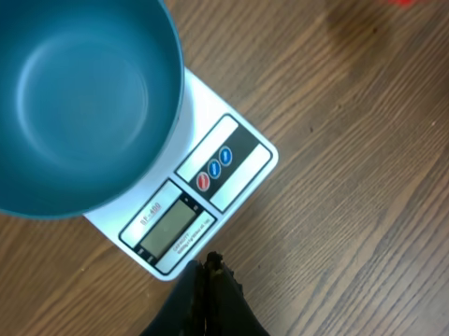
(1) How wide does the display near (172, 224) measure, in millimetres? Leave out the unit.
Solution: 21
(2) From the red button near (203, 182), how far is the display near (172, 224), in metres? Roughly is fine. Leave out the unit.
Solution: 0.04
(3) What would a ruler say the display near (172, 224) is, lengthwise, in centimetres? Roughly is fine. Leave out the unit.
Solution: 5
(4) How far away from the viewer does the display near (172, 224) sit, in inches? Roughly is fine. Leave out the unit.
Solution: 10
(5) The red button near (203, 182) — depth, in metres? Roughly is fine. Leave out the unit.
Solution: 0.26
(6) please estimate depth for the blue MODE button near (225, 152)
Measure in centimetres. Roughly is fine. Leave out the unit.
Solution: 26
